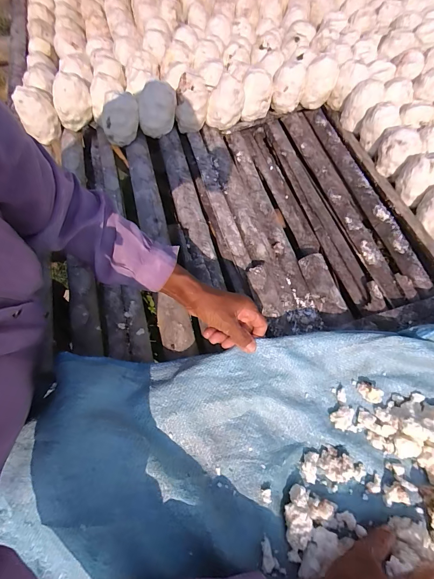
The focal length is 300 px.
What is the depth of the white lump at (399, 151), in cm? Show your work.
Endpoints: (389, 128), (389, 177)
True span ≈ 10.6 cm
Apparent span = 177 - 128 = 49 px
Distance = focal length * true span / apparent span = 300 * 10.6 / 49 = 64.9 cm
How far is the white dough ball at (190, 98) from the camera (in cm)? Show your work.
Endpoints: (192, 72), (191, 132)
True span ≈ 13.9 cm
Apparent span = sqrt((192 - 191)^2 + (132 - 72)^2) = 60 px
Distance = focal length * true span / apparent span = 300 * 13.9 / 60 = 69.5 cm
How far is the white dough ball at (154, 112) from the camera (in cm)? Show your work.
Endpoints: (154, 79), (160, 137)
True span ≈ 13.0 cm
Apparent span = sqrt((160 - 154)^2 + (137 - 79)^2) = 58 px
Distance = focal length * true span / apparent span = 300 * 13.0 / 58 = 67.2 cm
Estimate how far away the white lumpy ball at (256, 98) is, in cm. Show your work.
Endpoints: (257, 67), (252, 121)
True span ≈ 13.1 cm
Apparent span = sqrt((257 - 252)^2 + (121 - 67)^2) = 54 px
Distance = focal length * true span / apparent span = 300 * 13.1 / 54 = 72.8 cm
